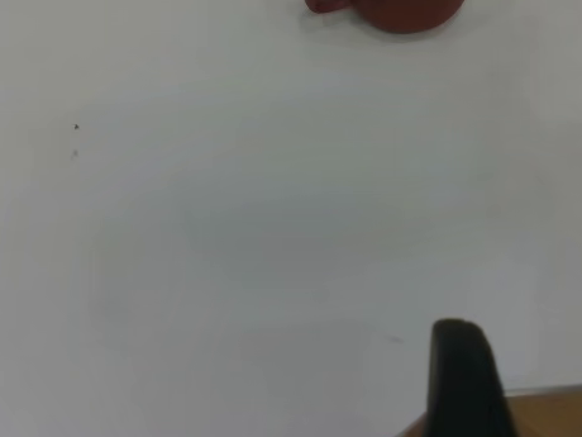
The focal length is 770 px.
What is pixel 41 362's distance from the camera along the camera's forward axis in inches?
19.40

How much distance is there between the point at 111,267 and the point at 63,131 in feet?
0.378

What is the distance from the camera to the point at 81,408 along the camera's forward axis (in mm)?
479

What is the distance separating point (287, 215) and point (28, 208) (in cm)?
17.6

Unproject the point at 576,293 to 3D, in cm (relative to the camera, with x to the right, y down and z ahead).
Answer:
(17.8, 4.7, 48.0)

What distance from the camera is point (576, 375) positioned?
1.504 ft

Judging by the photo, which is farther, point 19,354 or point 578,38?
point 578,38

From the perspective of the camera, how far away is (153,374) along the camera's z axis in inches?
19.03

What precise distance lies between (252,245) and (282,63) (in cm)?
14.7

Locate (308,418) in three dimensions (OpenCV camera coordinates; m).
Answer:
(0.010, 0.119, 0.464)

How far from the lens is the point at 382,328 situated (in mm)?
482

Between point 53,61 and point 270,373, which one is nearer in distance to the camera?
point 270,373

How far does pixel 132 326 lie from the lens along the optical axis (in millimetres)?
498

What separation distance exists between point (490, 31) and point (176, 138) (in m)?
0.245

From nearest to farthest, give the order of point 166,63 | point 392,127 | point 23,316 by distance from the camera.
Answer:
point 23,316 → point 392,127 → point 166,63

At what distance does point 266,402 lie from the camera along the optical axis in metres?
0.470

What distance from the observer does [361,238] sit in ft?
1.670

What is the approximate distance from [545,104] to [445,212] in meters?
0.112

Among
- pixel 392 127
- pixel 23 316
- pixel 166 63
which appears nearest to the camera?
pixel 23 316

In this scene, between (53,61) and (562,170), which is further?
(53,61)

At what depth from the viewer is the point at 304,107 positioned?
556mm

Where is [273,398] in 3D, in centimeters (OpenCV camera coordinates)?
(-1.0, 10.8, 47.0)

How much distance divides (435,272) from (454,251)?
20 millimetres
